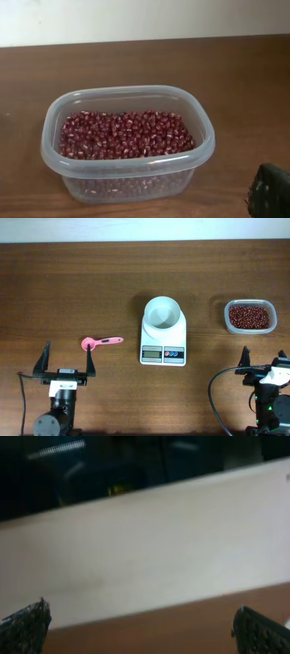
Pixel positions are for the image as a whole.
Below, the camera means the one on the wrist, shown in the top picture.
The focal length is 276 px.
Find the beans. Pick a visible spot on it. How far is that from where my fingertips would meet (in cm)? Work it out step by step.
Where the fingertips would meet: pixel (122, 175), depth ≈ 9.5 cm
Beans: pixel (125, 134), depth ≈ 29.4 cm
Forward = object depth - fingertip depth = 29.4 - 9.5 = 19.9 cm
Right of the fingertips ≈ 0.3 cm
Down from the fingertips ≈ 3.0 cm
Total distance = √(forward² + right² + down²) = √(19.9² + 0.3² + 3.0²) = 20.1 cm
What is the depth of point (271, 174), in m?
0.084
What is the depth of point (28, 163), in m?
0.321
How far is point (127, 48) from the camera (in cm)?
60.0
